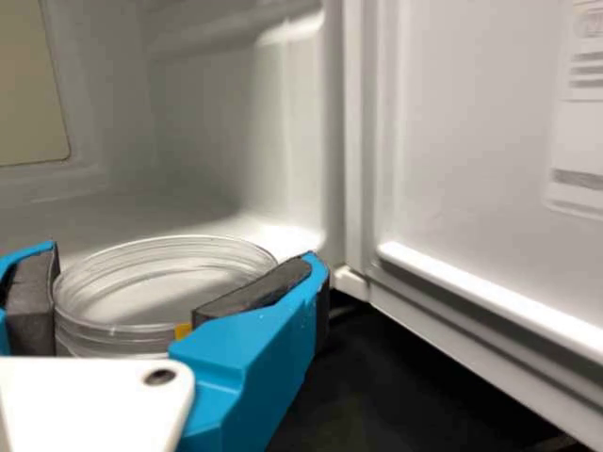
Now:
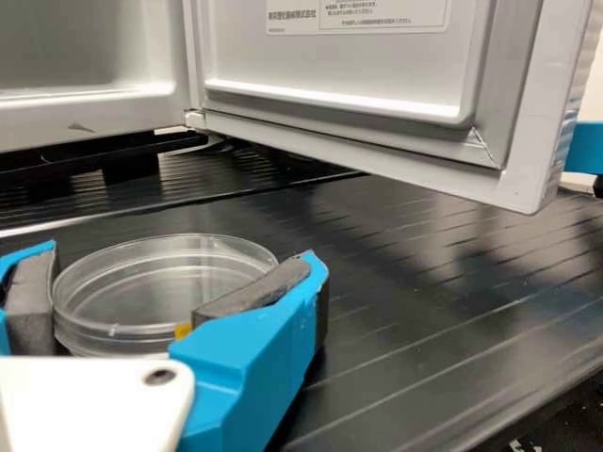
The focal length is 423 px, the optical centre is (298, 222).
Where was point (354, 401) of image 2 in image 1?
out of view
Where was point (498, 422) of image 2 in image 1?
out of view
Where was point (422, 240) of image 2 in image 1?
out of view
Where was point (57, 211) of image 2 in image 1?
out of view
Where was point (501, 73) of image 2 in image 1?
out of view
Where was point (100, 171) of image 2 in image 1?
hidden
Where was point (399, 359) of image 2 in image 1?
out of view
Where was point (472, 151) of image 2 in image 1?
out of view
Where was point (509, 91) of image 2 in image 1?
out of view
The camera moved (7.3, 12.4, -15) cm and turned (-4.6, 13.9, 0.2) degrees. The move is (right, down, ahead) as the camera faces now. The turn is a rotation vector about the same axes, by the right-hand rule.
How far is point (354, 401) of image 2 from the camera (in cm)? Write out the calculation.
Match in image 1: out of view, so can't triangulate
Depth by eye ≈ 15.1 cm
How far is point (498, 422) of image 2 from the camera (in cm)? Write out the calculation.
Match in image 1: out of view, so can't triangulate
Depth by eye ≈ 14.3 cm
